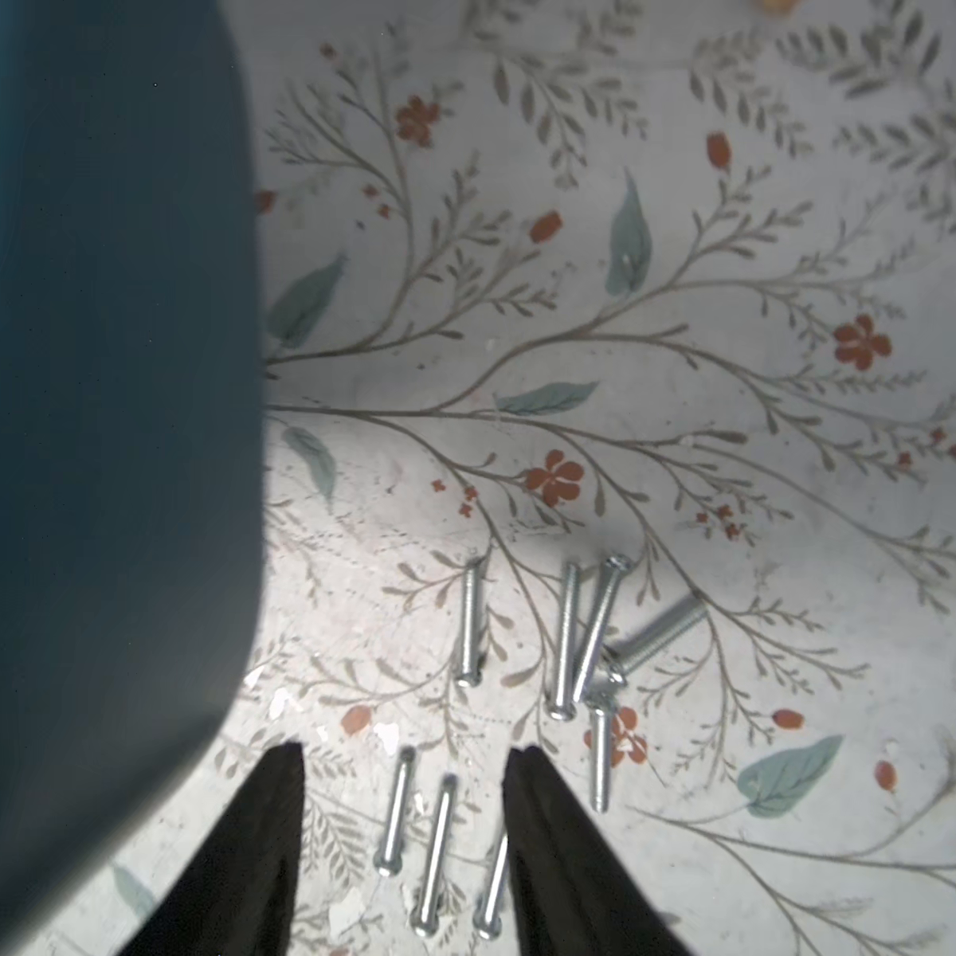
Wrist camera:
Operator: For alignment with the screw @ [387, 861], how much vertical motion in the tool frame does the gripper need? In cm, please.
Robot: 9 centimetres down
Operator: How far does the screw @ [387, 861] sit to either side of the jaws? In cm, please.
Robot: 1 centimetre to the left
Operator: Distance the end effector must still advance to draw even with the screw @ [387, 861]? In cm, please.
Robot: 4 centimetres
